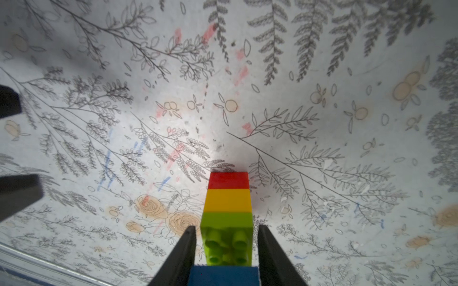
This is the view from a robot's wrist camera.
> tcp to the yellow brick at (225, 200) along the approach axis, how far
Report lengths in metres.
Roughly 0.019 metres.
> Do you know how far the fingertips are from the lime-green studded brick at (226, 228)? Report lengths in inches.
Roughly 0.2 inches.
